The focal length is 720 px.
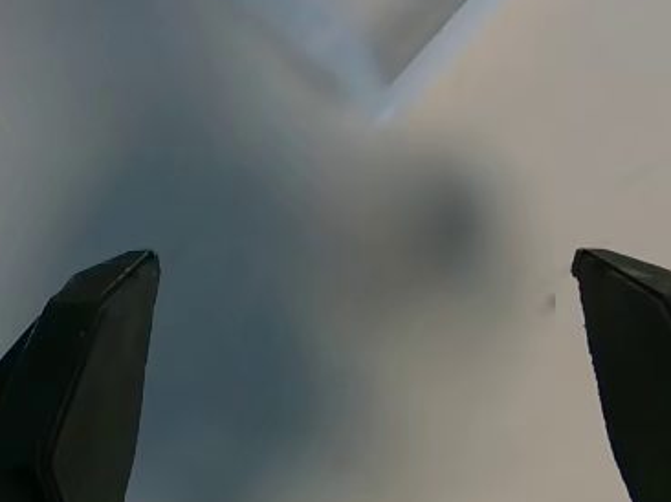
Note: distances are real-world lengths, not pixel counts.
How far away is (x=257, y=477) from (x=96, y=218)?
2.73 inches

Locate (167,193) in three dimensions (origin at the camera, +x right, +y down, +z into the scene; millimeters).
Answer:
(-39, -14, 168)

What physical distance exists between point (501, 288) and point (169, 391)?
0.078 metres

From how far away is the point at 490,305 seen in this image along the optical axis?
0.162m

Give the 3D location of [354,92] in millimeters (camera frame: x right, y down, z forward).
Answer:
(4, -38, 170)

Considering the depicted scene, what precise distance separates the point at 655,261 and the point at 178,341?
10.8 centimetres

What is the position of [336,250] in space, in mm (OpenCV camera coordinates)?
(0, 0, 165)

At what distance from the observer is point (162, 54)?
0.172 metres

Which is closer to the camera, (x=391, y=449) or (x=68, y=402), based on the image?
(x=68, y=402)

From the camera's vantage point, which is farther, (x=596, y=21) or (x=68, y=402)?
(x=596, y=21)

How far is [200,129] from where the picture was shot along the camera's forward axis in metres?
0.170

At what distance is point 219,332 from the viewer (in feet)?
0.536

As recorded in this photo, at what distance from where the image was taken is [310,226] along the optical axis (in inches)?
6.54

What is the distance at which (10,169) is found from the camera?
0.168 metres

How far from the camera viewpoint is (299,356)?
0.162 metres

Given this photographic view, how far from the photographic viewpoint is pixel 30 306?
0.535 ft

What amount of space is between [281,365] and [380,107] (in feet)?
0.210

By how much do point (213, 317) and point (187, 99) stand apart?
52mm

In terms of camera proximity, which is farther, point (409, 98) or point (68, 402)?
point (409, 98)

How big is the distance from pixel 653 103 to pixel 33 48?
14.8cm

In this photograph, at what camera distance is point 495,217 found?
0.543 feet
